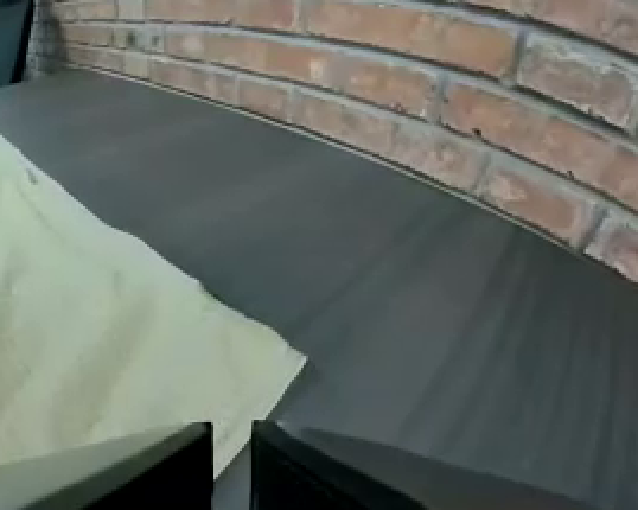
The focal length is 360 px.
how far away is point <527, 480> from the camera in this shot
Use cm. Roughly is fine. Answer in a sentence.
The depth of point <527, 480> is 16 centimetres.
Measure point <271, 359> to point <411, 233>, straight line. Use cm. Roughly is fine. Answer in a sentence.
The direct distance between point <271, 359> and point <411, 233> works out to 18 centimetres.
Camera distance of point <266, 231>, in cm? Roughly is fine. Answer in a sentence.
From the lens, point <266, 231> is about 28 centimetres away.
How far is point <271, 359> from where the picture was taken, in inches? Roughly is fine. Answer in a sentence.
Point <271, 359> sits 7 inches from the camera.
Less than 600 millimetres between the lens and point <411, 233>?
yes
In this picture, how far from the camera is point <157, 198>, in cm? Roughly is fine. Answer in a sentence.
The camera is separated from point <157, 198> by 30 centimetres.
